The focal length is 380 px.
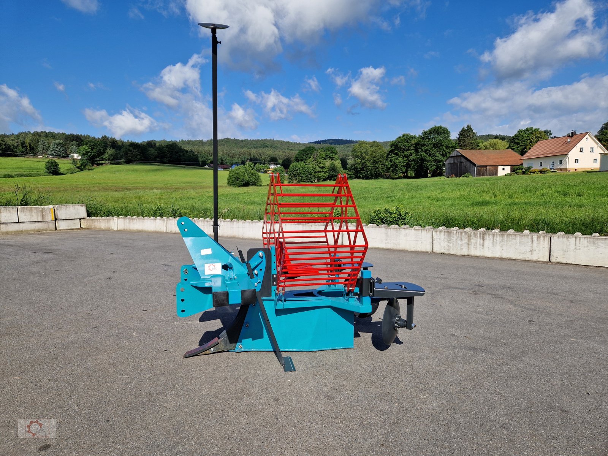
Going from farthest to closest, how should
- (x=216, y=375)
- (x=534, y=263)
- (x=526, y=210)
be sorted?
(x=526, y=210) > (x=534, y=263) > (x=216, y=375)

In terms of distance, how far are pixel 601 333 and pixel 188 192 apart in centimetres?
3869

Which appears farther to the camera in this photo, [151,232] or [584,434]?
[151,232]

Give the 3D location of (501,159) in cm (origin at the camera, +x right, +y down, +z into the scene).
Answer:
(3593, -1251, 6969)

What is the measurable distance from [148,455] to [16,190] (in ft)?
70.8

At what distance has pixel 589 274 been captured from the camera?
862 cm

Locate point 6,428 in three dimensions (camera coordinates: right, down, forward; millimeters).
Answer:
(-2444, 1645, 3137)

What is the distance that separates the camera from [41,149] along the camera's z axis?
73562 millimetres

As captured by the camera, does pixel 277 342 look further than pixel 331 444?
Yes

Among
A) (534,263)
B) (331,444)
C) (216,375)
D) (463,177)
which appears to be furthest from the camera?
(463,177)

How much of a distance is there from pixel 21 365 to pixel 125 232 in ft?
44.8

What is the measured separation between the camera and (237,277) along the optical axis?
14.0ft

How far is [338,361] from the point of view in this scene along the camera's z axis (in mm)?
4438

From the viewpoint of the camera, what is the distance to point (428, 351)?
15.4ft

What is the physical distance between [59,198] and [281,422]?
24371 millimetres

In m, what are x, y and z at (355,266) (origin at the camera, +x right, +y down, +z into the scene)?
(0.63, 0.46, 4.65)

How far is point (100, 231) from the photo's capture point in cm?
1750

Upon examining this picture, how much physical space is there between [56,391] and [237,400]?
5.89 ft

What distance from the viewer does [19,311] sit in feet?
20.2

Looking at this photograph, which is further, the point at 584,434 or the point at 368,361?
the point at 368,361

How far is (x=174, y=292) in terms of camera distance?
7363 millimetres

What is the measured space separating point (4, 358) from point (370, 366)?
4241mm

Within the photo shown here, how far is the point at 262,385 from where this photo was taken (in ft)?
12.6
